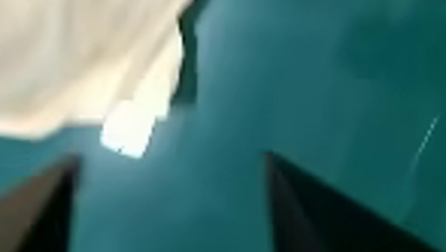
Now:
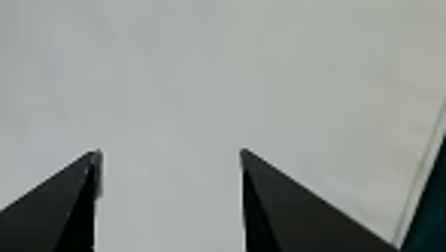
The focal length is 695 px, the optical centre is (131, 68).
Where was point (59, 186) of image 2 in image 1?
on the gripper
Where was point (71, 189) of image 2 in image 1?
on the gripper
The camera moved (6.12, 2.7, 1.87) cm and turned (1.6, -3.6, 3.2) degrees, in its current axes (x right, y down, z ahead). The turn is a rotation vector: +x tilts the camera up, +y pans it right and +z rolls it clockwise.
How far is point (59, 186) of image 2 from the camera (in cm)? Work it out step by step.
Match in image 1: it moves with the camera, so can't triangulate
Estimated depth: about 14.4 cm
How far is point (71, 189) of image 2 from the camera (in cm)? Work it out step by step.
Match in image 1: it moves with the camera, so can't triangulate
Estimated depth: about 14.2 cm
